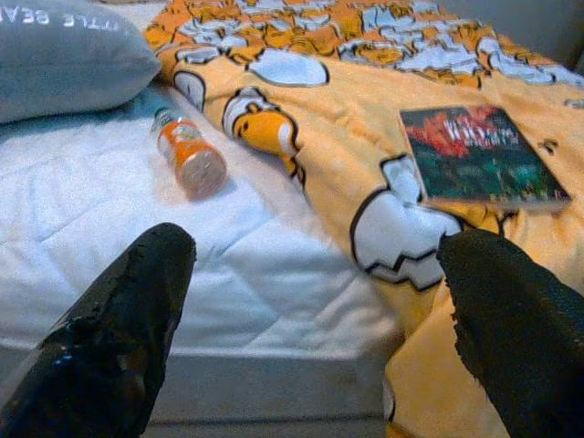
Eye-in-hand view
<question>How much depth separates the surface at [79, 113] from the surface at [504, 52], in centimeters? Leave out the unit.</question>
<answer>21.3</answer>
<question>What's the distance to the surface at [535, 165] from the camera position, in centimeters? Leave out the unit.</question>
<answer>37.7</answer>
<question>The surface at [235, 166] is how far from the camera, in centimeters? Leave out the unit.</question>
<answer>43.8</answer>
<question>What's farther from the viewpoint: the surface at [337, 32] or the surface at [323, 383]?</question>
<answer>surface at [337, 32]</answer>
<question>Camera-to-surface at [463, 114] range, in centimeters? Leave out the unit.</question>
<answer>47.3</answer>
<question>Please compute the straight-line distance between the surface at [323, 383] and the surface at [504, 52]. [centimeters] Leave out the unit.</question>
<answer>73.7</answer>
